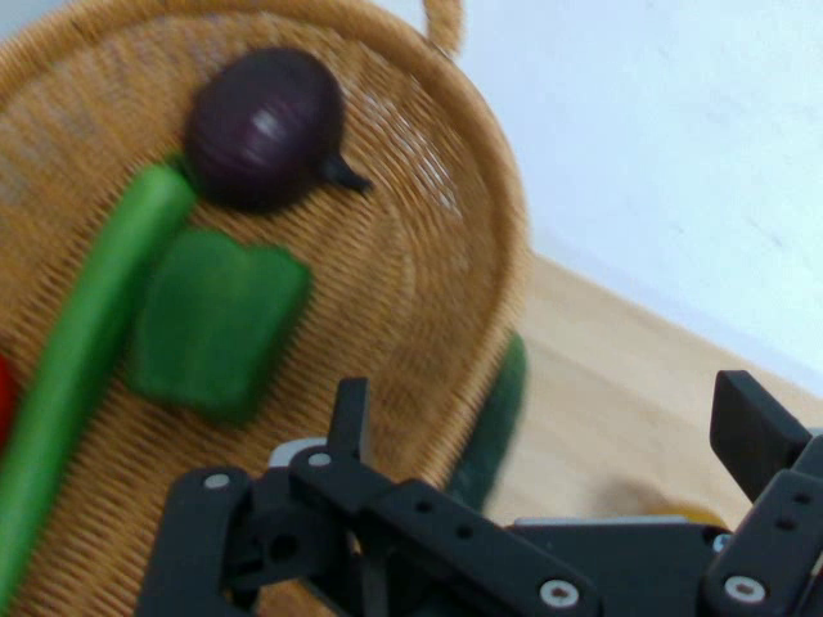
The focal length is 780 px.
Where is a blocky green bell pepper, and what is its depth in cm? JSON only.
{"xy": [211, 321], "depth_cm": 31.3}
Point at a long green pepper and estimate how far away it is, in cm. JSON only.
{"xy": [90, 334], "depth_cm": 34.6}
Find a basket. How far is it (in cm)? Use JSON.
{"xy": [437, 244], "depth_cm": 39.1}
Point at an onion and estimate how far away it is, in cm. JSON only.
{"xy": [264, 127], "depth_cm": 33.4}
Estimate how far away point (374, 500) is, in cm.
11.9
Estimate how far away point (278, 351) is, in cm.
33.0
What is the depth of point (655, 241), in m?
0.426
